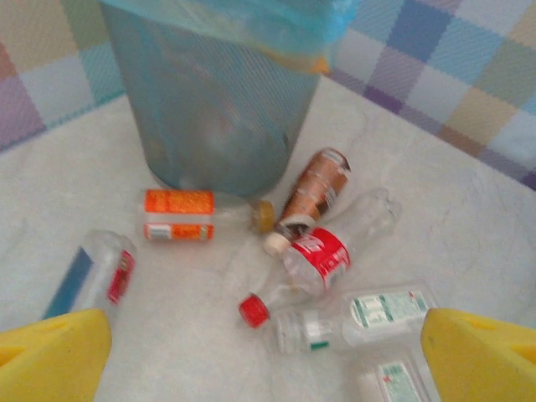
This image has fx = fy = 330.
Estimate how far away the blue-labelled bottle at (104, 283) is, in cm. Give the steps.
Physical size ≈ 5.6 cm
Edges: (68, 272), (125, 290)
Size in pixels = √((125 − 68)² + (290 − 272)²) = 60 px
Distance from the camera = focal length × physical size ÷ size in pixels = 330 × 5.6 ÷ 60 = 30.8 cm
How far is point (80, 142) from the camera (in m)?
0.480
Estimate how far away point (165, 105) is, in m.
0.307
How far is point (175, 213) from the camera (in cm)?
36.1
